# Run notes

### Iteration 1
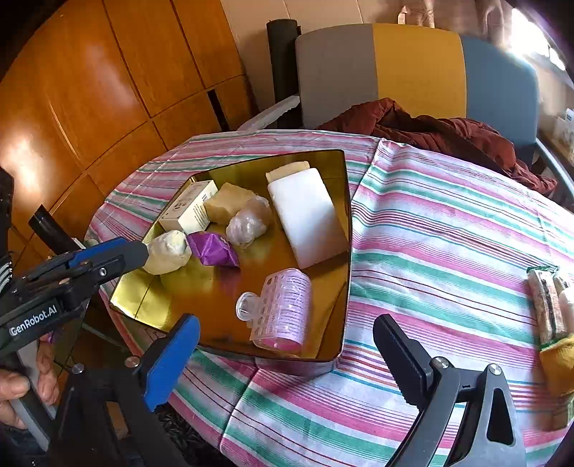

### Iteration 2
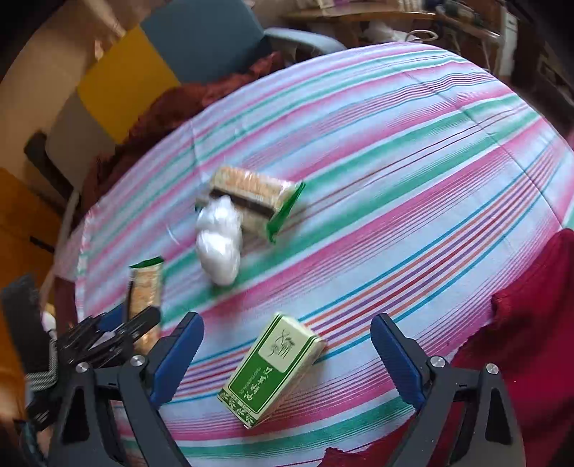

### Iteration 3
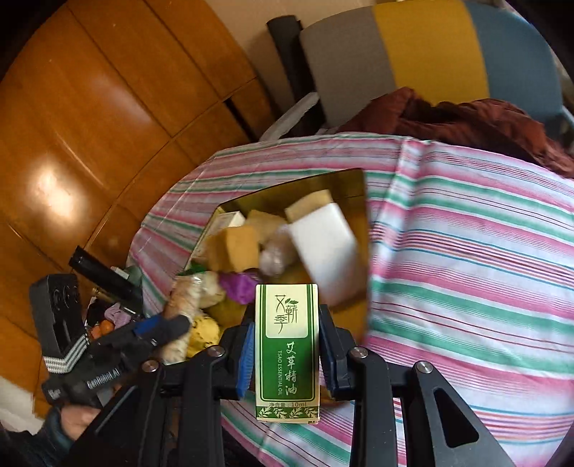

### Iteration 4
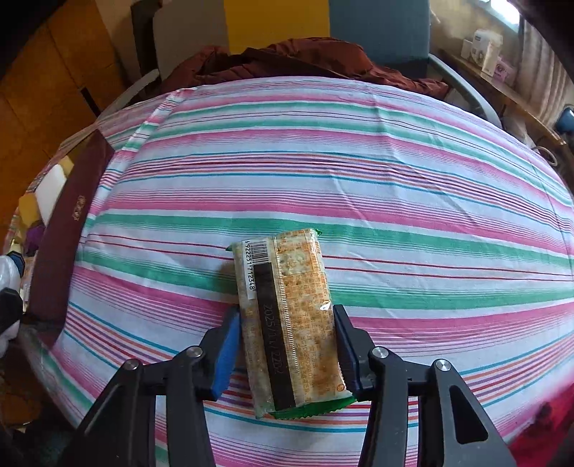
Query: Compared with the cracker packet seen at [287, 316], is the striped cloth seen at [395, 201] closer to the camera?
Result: no
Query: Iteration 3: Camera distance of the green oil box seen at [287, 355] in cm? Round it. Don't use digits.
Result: ten centimetres
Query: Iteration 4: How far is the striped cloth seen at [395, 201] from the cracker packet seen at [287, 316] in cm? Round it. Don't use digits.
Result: twelve centimetres
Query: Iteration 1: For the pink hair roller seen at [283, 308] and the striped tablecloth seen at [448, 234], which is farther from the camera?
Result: the striped tablecloth
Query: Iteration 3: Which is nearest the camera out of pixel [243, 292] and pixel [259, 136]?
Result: pixel [243, 292]
